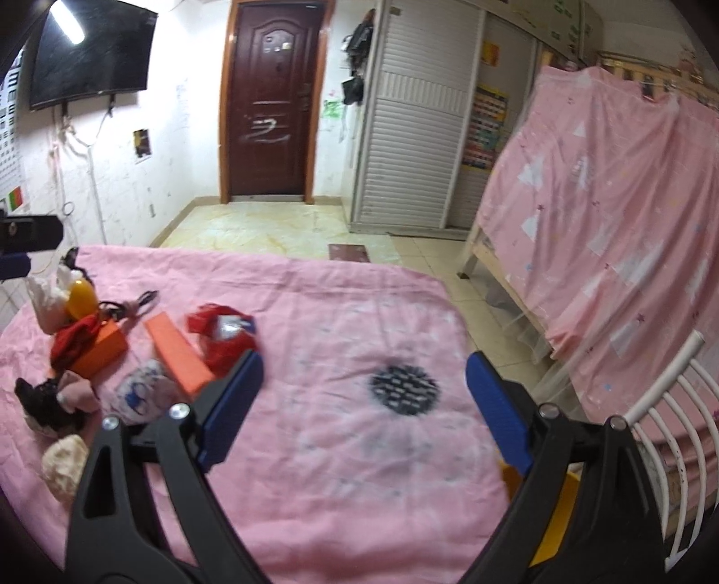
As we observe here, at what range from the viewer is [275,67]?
1779 mm

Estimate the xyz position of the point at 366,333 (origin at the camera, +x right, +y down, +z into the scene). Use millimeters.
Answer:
(2, 44, 241)

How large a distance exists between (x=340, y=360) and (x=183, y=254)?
238 mm

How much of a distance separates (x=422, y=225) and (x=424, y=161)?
20.78 inches

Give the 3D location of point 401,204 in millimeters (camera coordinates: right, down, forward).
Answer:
(287, -602, 2034)

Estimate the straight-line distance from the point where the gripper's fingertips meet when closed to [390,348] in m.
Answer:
0.104

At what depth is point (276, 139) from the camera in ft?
7.131

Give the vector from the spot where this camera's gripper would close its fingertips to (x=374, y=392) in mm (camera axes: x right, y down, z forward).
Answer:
(7, 44, 65)

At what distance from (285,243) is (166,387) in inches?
70.57

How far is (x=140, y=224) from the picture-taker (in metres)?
1.347

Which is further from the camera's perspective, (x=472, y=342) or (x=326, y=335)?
(x=472, y=342)

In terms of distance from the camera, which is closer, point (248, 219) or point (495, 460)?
point (495, 460)

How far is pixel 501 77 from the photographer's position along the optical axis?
4.958 feet

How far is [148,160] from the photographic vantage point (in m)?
1.301

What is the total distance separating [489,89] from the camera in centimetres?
156.8

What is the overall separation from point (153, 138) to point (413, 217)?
2.069m

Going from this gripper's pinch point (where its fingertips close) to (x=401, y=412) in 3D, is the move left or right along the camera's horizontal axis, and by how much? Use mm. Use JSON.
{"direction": "right", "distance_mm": 26}

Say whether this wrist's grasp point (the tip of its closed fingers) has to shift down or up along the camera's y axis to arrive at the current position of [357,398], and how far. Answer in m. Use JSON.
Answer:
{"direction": "down", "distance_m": 0.046}

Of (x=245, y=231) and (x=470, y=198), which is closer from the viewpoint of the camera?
(x=245, y=231)

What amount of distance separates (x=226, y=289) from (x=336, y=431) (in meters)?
0.180

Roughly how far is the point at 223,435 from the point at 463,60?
2.230 m

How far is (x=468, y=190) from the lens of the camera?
6.791 ft

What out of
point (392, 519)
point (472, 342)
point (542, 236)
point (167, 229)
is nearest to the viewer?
point (392, 519)

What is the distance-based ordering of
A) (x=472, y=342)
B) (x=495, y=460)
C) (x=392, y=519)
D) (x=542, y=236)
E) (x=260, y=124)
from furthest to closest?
(x=260, y=124)
(x=472, y=342)
(x=542, y=236)
(x=495, y=460)
(x=392, y=519)

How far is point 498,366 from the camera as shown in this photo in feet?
3.889

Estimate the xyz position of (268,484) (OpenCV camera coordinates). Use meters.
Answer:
(-0.057, 0.120, 0.125)

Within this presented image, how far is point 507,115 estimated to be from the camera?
1.705m
